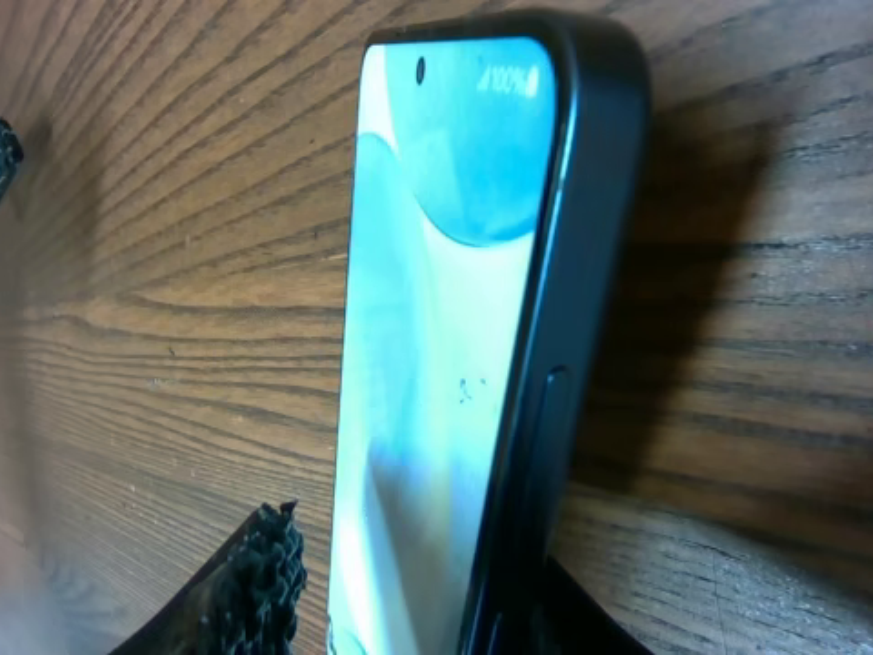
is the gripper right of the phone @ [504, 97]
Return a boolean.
false
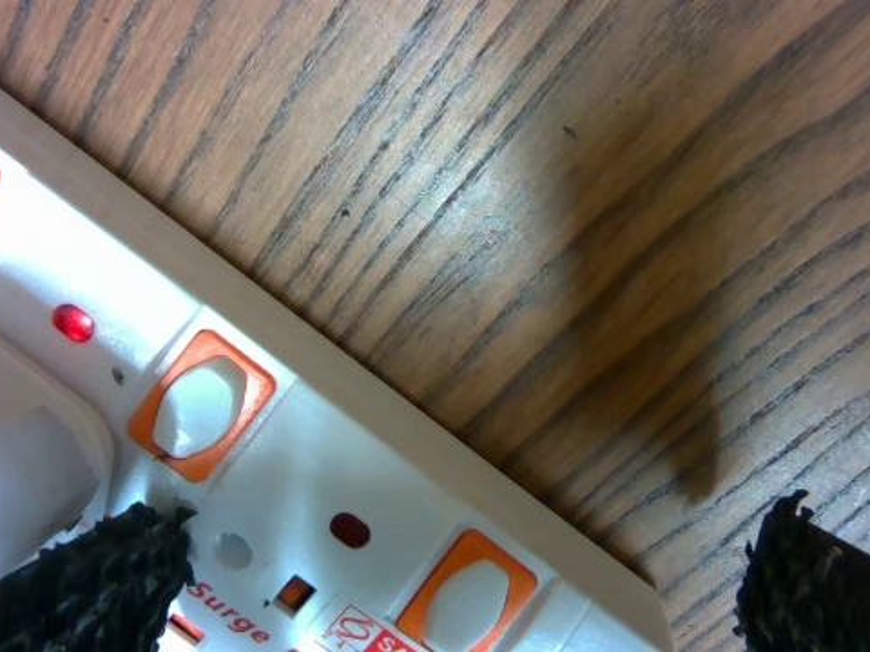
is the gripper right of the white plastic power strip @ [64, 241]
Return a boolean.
true
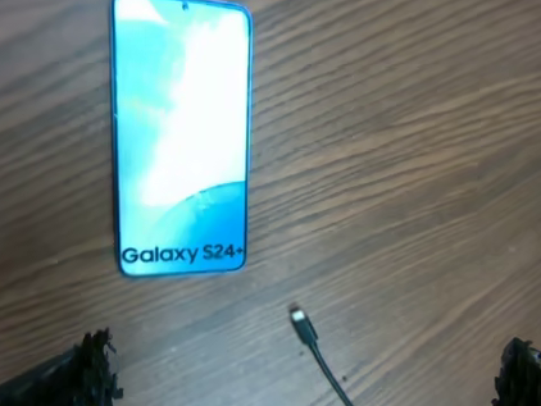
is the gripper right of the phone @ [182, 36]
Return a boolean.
true
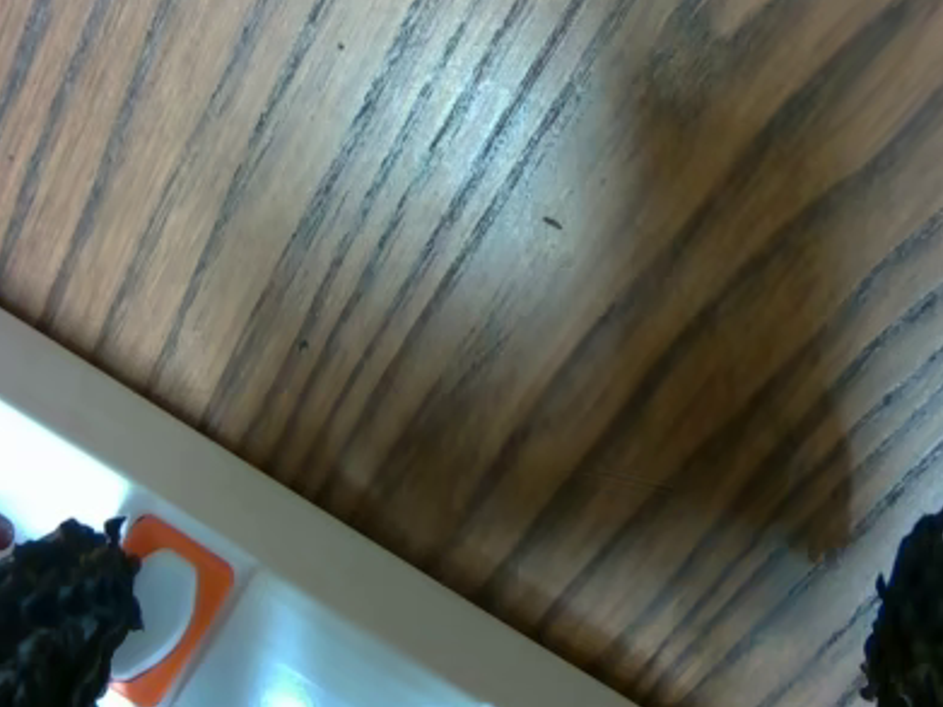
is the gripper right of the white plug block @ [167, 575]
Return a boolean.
true
